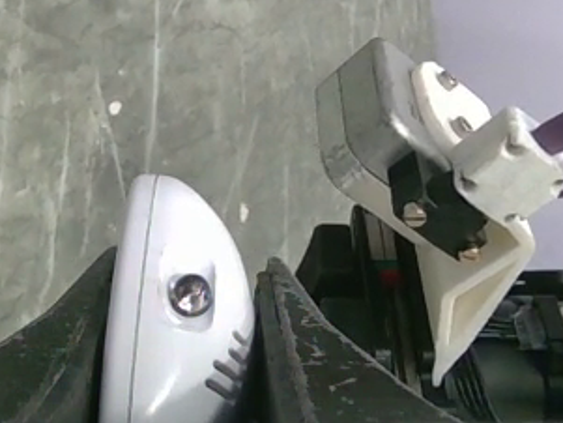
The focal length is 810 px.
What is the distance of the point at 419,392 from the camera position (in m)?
0.215

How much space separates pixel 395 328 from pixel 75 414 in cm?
14.5

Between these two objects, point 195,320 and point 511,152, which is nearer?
point 195,320

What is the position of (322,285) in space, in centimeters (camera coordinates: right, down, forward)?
(1.1, 2.1, 23.1)

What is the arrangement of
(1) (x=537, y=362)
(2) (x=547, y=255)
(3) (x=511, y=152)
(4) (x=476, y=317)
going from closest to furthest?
(3) (x=511, y=152), (4) (x=476, y=317), (1) (x=537, y=362), (2) (x=547, y=255)

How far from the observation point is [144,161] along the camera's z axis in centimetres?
32.6

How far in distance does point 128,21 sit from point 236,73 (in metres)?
0.091

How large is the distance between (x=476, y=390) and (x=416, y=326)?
0.032 metres

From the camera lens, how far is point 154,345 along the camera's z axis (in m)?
0.102

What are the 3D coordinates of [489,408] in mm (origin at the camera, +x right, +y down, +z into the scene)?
(58, 55, 233)

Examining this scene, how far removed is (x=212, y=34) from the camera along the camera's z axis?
381 millimetres

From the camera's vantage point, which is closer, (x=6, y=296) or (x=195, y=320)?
(x=195, y=320)

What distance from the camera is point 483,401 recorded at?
233 mm

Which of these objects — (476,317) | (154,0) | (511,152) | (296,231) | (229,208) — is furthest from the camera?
(296,231)

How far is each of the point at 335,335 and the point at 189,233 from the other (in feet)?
0.081

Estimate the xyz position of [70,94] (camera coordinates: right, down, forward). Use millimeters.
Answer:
(-77, -42, 286)

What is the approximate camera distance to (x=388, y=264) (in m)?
0.233

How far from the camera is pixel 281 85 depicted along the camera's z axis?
1.466ft

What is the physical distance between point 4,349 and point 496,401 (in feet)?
0.560

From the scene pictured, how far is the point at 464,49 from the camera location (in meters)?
0.783

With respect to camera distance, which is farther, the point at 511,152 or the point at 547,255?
the point at 547,255

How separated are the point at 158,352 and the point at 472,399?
15.2 cm

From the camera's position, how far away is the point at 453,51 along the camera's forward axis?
0.788 metres
